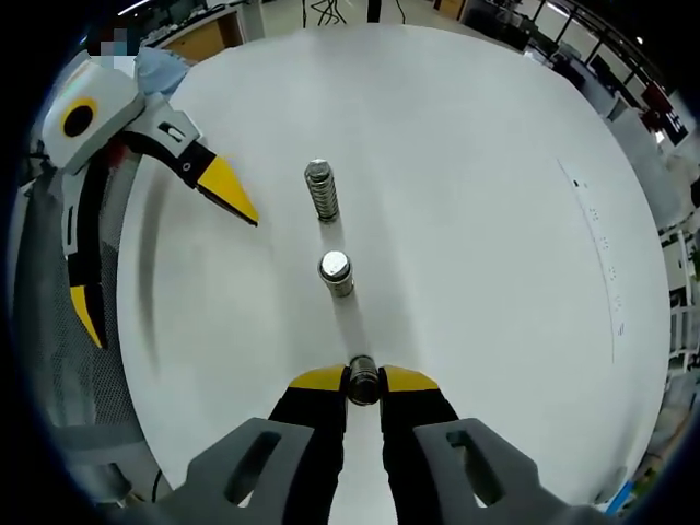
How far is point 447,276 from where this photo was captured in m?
0.159

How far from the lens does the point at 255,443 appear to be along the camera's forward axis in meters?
0.046

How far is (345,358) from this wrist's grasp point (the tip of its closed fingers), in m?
0.023

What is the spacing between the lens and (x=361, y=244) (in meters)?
0.163

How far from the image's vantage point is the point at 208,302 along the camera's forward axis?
14.9 cm

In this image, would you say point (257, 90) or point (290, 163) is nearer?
point (290, 163)

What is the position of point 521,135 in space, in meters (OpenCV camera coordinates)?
(0.208, -0.170, 0.206)

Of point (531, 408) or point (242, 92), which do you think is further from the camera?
point (242, 92)

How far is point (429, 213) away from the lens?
0.560 feet

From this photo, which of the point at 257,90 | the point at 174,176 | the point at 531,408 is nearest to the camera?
the point at 531,408

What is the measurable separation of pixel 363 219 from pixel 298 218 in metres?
0.049

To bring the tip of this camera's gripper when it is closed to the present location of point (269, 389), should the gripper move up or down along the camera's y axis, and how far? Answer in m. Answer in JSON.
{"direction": "down", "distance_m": 0.023}

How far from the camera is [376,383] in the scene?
101 mm

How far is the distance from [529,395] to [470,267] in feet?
0.426

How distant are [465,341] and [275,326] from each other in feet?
0.440

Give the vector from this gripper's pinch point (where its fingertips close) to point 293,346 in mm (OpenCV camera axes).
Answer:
(-47, -9, 19)

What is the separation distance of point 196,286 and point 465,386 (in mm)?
219

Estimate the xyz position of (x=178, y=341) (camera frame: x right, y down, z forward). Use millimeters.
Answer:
(-146, 60, 140)

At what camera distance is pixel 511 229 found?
0.171 meters

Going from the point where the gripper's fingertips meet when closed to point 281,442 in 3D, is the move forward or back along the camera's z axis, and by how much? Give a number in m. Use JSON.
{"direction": "back", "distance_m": 0.077}

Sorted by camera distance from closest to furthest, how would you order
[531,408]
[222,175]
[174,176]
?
[222,175]
[531,408]
[174,176]

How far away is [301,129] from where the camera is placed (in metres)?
0.189

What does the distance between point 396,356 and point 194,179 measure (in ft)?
0.556

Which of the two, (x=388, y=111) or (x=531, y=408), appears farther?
(x=388, y=111)

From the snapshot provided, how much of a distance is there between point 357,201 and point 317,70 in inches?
8.72

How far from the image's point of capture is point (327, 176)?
0.381 ft

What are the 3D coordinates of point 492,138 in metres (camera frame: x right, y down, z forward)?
(0.150, -0.145, 0.199)
